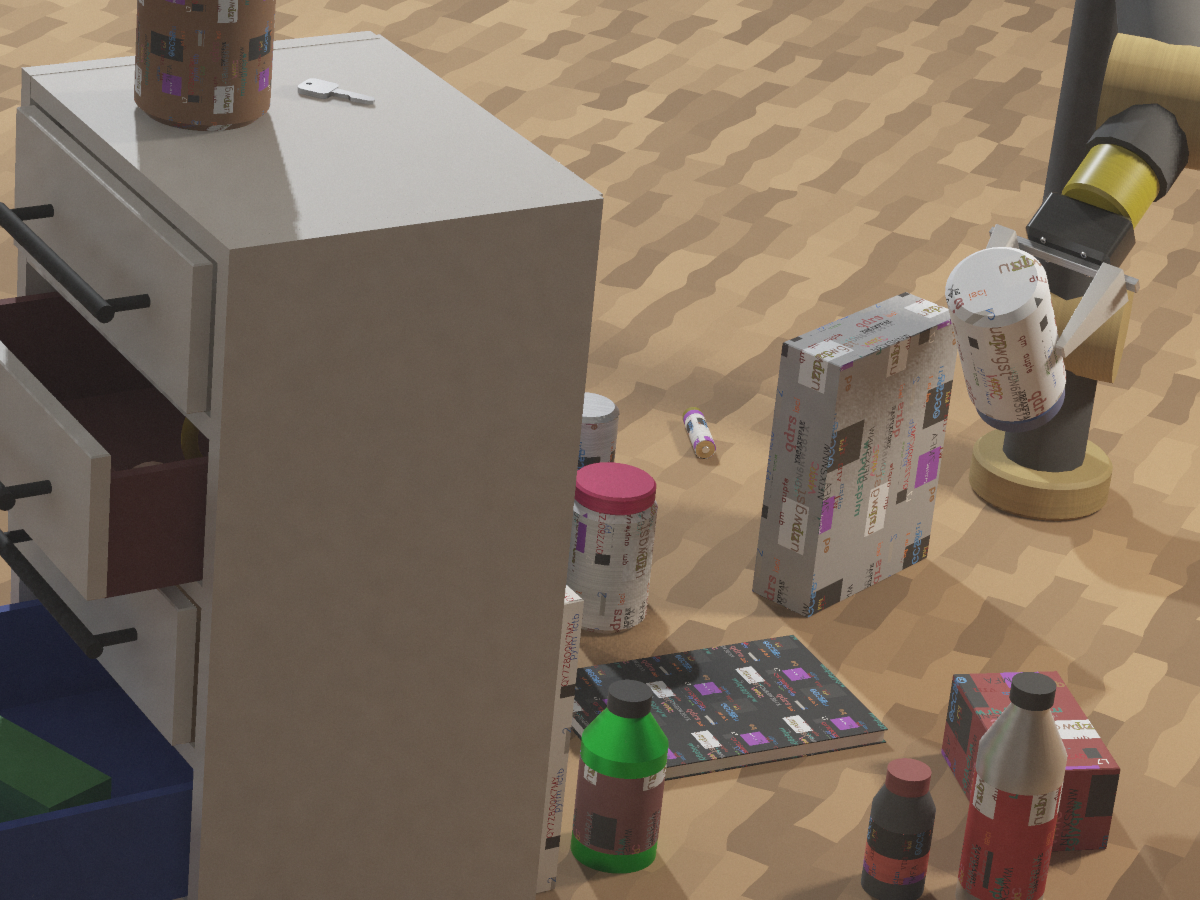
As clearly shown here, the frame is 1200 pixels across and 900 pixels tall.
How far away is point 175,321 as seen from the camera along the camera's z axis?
1995mm

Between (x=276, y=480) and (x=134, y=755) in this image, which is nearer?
(x=276, y=480)

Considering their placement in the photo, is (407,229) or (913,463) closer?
(407,229)

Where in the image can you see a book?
[737, 705]

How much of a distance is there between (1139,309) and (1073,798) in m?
1.014

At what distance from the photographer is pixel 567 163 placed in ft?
11.924

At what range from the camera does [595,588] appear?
2726 millimetres

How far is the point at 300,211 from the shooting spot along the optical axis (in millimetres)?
2004

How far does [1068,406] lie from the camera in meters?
2.973

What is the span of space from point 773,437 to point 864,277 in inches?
27.26

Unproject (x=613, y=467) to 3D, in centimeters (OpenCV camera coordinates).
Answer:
(1.0, 1.3, 274.2)

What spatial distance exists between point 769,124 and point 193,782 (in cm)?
181.8

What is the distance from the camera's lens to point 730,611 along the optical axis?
2799 mm

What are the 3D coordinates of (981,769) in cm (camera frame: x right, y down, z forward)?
(25.7, 21.5, 239.9)

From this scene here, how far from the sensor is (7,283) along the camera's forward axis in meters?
3.240

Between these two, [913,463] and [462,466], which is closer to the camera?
[462,466]

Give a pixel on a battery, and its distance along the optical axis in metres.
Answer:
[699,432], 3.047 metres

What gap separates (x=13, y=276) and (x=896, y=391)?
90.8cm

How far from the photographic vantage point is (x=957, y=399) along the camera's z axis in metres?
3.199
